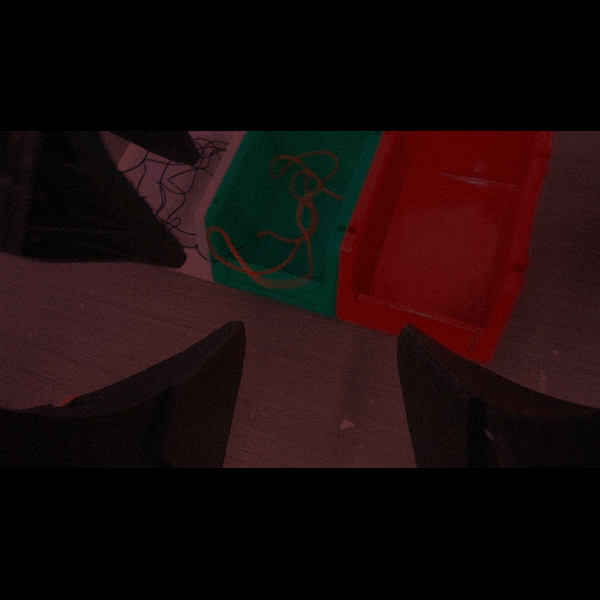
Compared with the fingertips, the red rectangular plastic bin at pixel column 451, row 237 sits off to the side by 0.115 m to the right.
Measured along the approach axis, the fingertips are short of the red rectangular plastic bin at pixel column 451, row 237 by 0.169 m.
